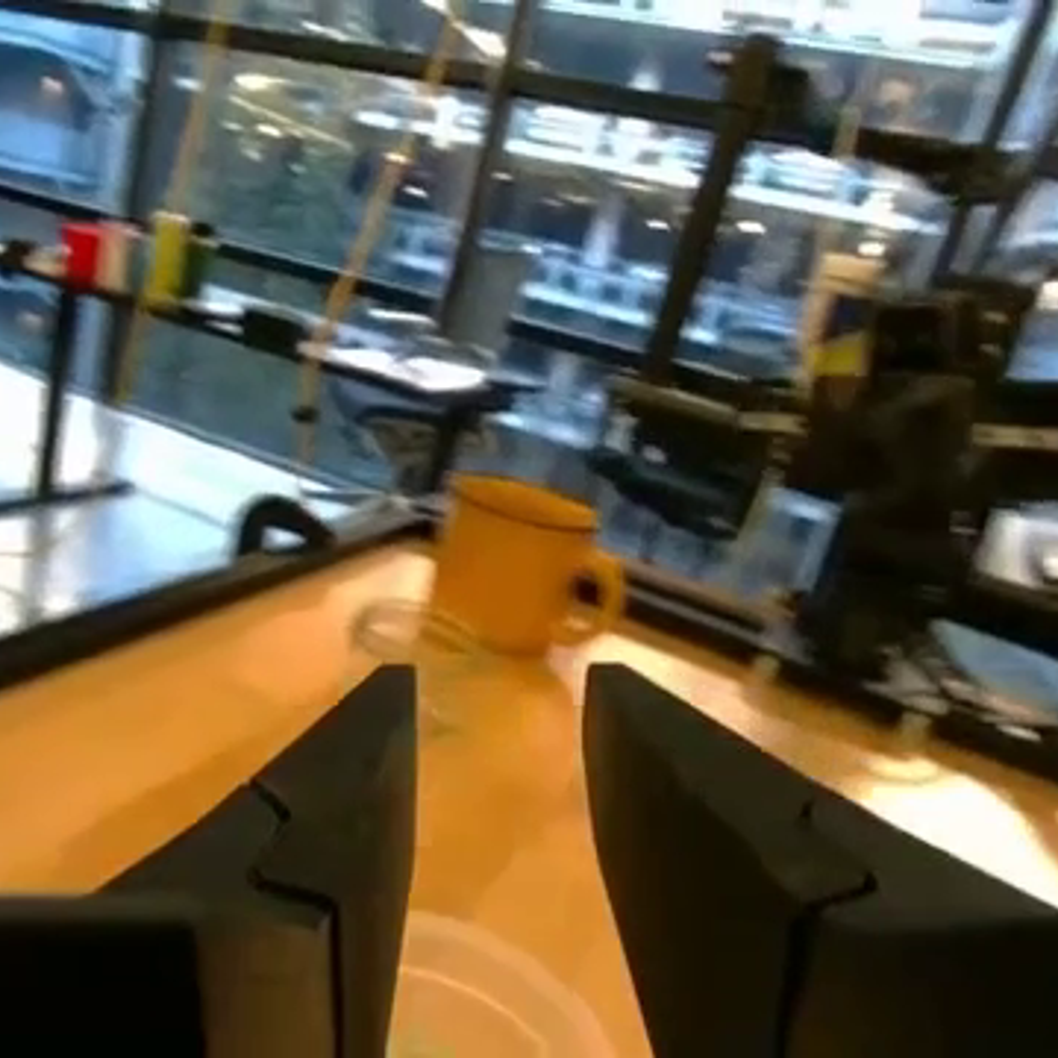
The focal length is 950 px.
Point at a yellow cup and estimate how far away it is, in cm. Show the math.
Position in the image: (518, 548)
Opposite edges: (439, 550), (625, 594)
Span in the image = √((625 - 439)² + (594 - 550)²) = 191 px
Physical span ≈ 12.8 cm
Distance = focal length × physical span / span in the image = 950 × 12.8 / 191 = 63.7 cm
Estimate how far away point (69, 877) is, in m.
0.348
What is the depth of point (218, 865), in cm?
6.1
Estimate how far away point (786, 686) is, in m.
0.712
